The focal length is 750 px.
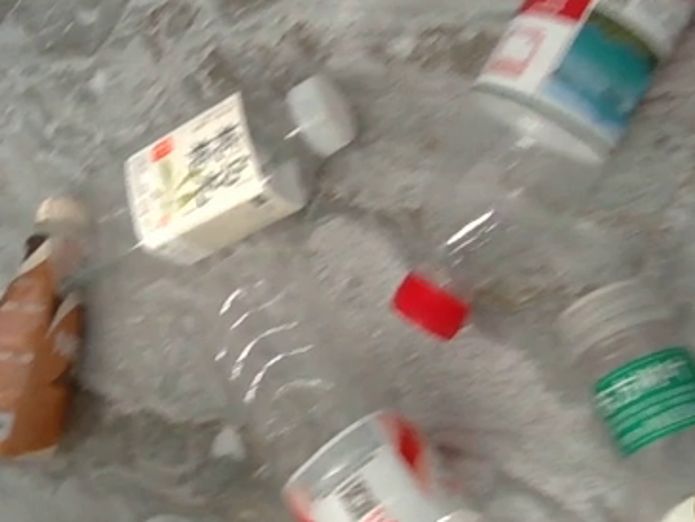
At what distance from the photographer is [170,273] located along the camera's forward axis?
451mm

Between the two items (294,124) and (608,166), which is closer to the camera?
(608,166)

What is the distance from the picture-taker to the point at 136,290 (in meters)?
0.462

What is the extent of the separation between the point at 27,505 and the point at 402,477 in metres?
0.288

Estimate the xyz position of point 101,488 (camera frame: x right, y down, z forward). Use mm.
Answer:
(-142, 131, 436)

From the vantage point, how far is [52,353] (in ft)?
1.432

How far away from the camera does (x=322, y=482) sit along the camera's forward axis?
29.4cm

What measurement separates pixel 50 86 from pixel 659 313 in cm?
47.4

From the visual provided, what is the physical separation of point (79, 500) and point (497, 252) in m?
0.287

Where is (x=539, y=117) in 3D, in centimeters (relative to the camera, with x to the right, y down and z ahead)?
(7.8, -5.8, 29.9)

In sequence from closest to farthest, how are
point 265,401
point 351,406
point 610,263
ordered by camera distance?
point 610,263
point 351,406
point 265,401

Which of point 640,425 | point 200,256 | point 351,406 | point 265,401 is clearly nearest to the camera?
point 640,425

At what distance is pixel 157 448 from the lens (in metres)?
0.423

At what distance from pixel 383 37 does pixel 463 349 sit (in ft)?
0.599

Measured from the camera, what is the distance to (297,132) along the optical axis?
393mm

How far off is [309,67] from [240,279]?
0.430 feet

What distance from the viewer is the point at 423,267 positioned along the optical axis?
325 millimetres

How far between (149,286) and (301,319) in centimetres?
11.6

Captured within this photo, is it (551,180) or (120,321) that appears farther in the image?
(120,321)

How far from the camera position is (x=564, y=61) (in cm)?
29.1

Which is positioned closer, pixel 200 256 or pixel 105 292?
pixel 200 256

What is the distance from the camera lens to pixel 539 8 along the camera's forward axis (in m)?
0.302

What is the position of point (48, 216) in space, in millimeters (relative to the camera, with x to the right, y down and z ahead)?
(-192, -29, 471)
